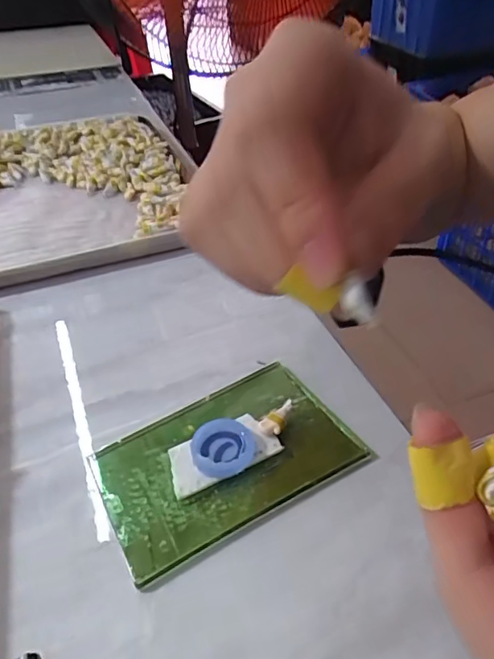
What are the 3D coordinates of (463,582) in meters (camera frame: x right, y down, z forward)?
(0.054, 0.063, 0.119)

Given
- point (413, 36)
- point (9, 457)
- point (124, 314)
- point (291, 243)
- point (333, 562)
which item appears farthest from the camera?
point (413, 36)

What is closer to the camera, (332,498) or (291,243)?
(291,243)

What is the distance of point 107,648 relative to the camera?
0.538 ft

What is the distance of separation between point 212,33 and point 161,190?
42.9 centimetres

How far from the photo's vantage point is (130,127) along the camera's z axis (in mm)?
484

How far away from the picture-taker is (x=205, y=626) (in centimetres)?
16.8

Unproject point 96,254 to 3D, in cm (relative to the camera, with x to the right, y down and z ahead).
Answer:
(-9.4, -4.6, 33.2)

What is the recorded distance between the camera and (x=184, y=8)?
727 mm

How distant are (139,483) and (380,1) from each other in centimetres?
193.0

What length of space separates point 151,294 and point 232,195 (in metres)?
0.182

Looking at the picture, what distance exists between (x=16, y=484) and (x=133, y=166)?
29.0 cm

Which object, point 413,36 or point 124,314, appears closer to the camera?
point 124,314

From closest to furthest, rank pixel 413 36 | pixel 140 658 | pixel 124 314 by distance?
pixel 140 658 < pixel 124 314 < pixel 413 36

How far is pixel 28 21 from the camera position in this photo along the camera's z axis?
0.813 meters

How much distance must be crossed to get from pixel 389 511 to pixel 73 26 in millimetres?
918

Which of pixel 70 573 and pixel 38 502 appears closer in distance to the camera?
pixel 70 573

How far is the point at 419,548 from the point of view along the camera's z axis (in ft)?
0.595

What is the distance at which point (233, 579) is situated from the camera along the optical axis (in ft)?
0.589

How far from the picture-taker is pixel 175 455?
0.214 meters

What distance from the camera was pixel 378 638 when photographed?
0.159 meters

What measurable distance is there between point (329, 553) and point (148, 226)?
0.245 metres

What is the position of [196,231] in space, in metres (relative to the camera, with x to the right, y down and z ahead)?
(-0.015, -0.029, 0.153)
